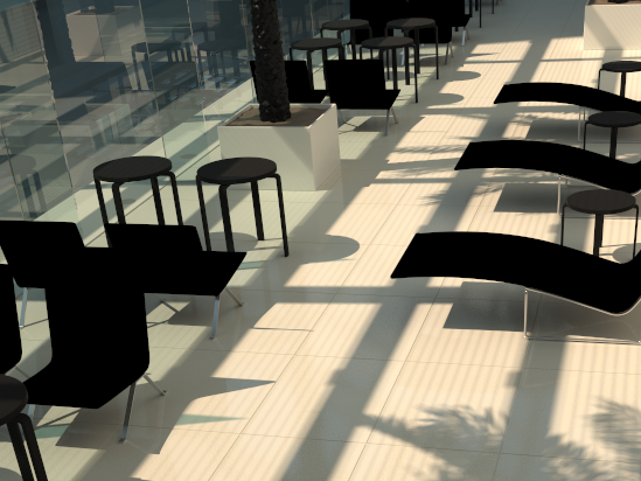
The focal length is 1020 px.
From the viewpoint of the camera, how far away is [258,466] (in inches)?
235

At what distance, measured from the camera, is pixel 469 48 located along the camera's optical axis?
1774 cm

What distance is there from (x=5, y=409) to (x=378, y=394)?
2471mm

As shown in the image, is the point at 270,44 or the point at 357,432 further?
the point at 270,44

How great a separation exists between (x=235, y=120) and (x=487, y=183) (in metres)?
2.76

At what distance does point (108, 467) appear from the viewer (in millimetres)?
6111

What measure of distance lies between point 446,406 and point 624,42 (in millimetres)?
11732

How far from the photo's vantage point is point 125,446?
20.8 feet

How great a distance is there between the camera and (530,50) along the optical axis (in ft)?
56.5

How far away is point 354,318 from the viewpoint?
311 inches

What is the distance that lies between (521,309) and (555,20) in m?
13.0

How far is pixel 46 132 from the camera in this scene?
8.65 metres

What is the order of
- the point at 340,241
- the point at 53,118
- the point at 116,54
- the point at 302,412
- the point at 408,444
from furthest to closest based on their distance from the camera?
the point at 116,54, the point at 340,241, the point at 53,118, the point at 302,412, the point at 408,444

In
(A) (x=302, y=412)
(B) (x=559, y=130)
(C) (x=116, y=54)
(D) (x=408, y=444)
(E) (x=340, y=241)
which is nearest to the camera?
(D) (x=408, y=444)

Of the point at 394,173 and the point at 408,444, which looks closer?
the point at 408,444

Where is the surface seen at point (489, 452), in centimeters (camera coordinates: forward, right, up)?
(591, 100, -123)

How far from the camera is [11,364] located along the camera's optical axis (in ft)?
22.8

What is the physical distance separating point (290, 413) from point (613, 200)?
3.51 meters

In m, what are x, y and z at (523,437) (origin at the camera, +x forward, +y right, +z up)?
(6.04, 1.23, -1.16)

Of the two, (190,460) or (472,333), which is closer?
(190,460)

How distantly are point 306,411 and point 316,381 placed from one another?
0.42 metres

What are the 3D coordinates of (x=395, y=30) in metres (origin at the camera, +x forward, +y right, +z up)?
(19.77, 1.38, 3.67)

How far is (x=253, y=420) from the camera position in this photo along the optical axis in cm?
651
